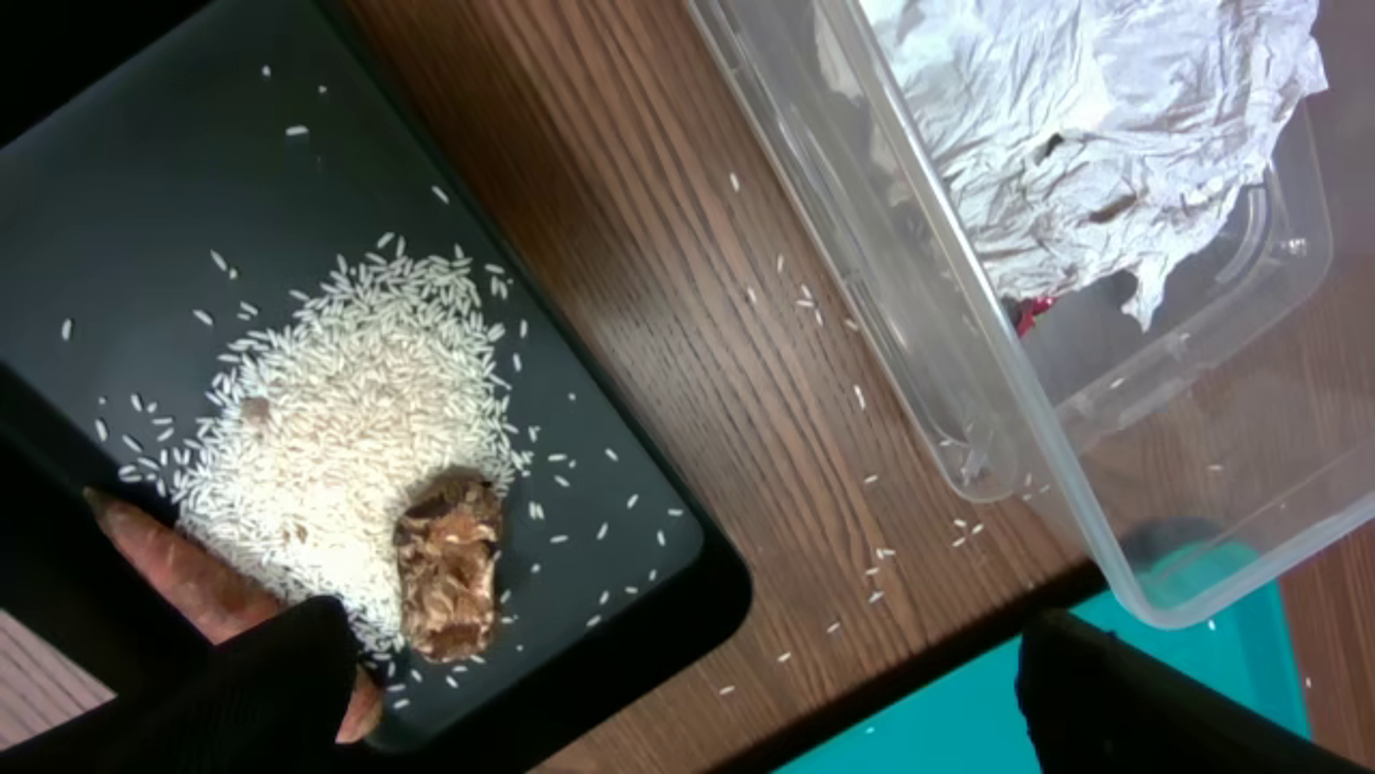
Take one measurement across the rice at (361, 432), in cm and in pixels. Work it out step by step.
Physical size ≈ 13.6 cm
Edge pixels: (259, 578), (469, 280)
Size in the image = √((469 − 259)² + (578 − 280)²) = 365 px
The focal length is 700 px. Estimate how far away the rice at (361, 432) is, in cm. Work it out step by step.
Depth = focal length × physical size / size in the image = 700 × 13.6 / 365 = 26.1 cm
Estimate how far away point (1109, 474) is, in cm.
31.8
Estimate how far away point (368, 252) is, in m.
0.231
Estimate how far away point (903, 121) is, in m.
0.148
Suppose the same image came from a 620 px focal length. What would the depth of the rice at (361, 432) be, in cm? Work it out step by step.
Depth = focal length × physical size / size in the image = 620 × 13.6 / 365 = 23.1 cm
